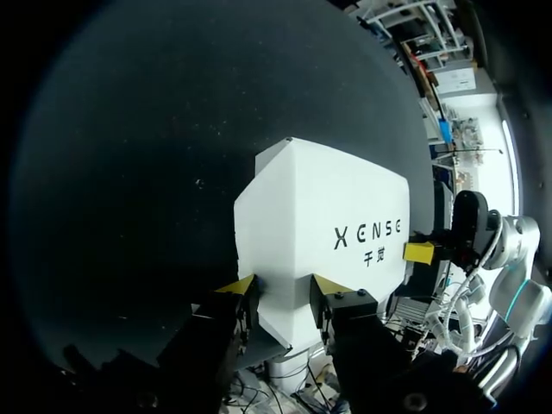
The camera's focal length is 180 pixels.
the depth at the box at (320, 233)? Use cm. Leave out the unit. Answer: 11.5
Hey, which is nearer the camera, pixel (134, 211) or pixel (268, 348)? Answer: pixel (134, 211)
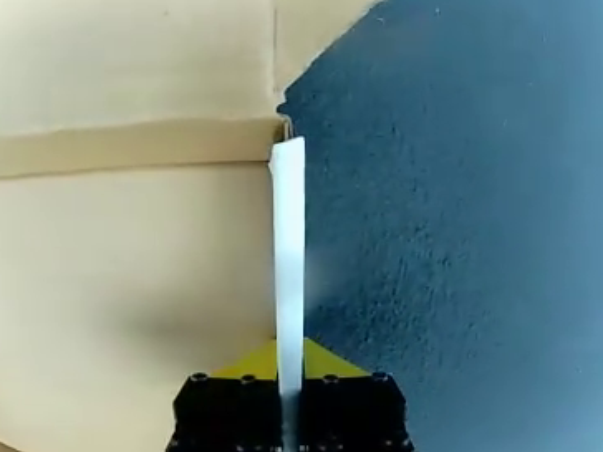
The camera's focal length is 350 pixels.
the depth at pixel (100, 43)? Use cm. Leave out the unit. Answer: 9.2
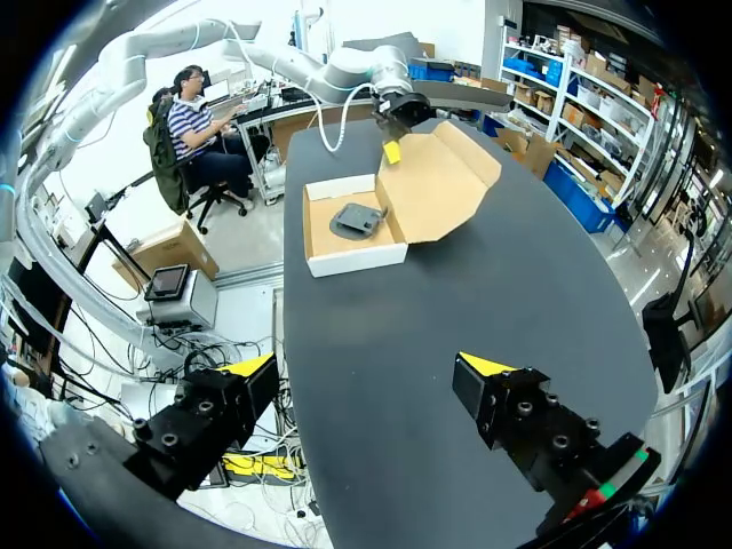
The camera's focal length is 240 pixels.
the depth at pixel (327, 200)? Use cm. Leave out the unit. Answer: 45.9
